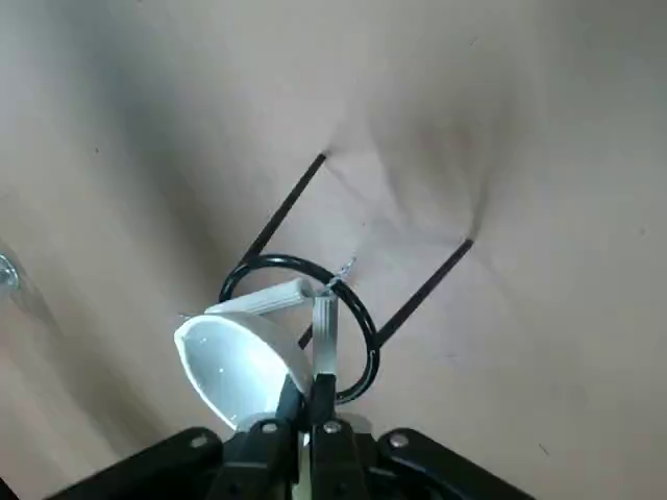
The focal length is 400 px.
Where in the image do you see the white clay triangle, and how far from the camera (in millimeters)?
(317, 301), 160 millimeters

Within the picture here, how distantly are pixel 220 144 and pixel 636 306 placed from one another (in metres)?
0.296

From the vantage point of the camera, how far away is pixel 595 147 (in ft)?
0.694

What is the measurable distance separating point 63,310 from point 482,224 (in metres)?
0.512

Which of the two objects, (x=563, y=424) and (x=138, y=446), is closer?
(x=563, y=424)

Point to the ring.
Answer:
(360, 319)

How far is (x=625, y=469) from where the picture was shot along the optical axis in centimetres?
28.8

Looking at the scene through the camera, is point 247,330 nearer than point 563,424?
Yes

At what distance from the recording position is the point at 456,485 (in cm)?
8.5

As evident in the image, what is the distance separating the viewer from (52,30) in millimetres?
318

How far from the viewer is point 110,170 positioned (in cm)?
36.1

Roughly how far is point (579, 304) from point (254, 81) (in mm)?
255

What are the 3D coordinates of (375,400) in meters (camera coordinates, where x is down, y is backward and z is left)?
(0.133, -0.358, -0.036)

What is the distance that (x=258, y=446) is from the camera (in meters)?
0.100

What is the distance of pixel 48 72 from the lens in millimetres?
339

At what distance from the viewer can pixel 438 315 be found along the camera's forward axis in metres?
0.294

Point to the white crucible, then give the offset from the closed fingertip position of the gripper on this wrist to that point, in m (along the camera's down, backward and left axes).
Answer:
(237, 363), offset (-0.008, -0.014, 0.033)

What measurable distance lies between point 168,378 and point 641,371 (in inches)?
18.09

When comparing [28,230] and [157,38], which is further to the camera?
[28,230]

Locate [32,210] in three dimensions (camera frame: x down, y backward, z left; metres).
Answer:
(-0.045, -0.437, 0.330)
